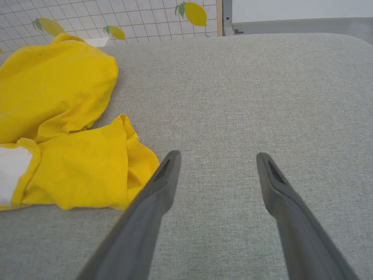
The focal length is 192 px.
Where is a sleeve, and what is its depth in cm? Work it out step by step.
Location: (91, 167)
Edges: (24, 196), (152, 151)
Size in the image = √((152 - 24)² + (196 - 151)²) = 136 px
Real size ≈ 11.7 cm
Distance from the camera = focal length · real size / size in the image = 192 · 11.7 / 136 = 16.5 cm
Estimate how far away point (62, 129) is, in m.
0.193
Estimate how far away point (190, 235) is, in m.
0.153
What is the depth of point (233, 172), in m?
0.181
